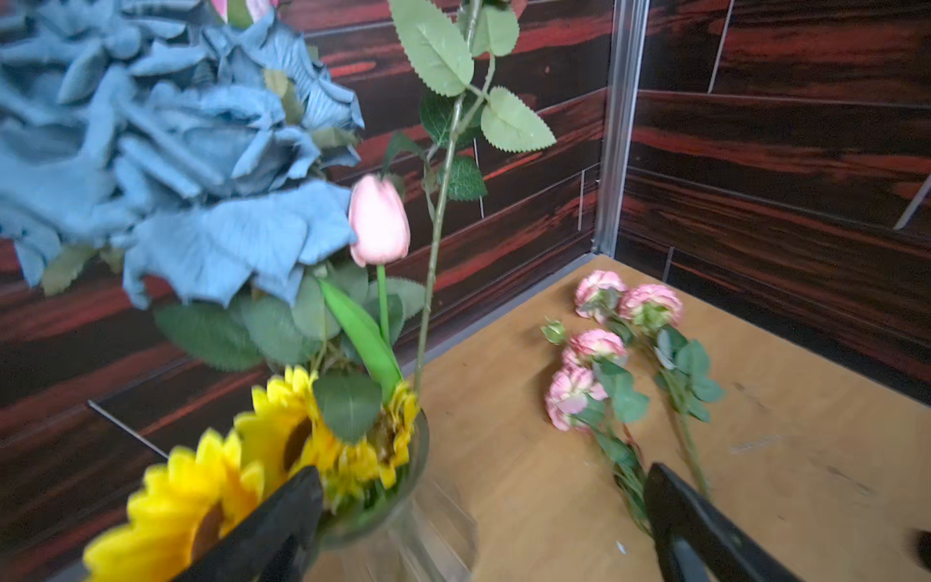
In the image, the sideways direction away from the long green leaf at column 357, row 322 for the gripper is right.
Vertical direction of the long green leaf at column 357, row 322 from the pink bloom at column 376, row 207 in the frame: down
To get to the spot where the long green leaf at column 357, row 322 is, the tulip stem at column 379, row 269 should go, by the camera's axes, 12 millimeters left, 28 millimeters down and 2 millimeters back.
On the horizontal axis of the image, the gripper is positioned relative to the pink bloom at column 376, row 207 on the right.
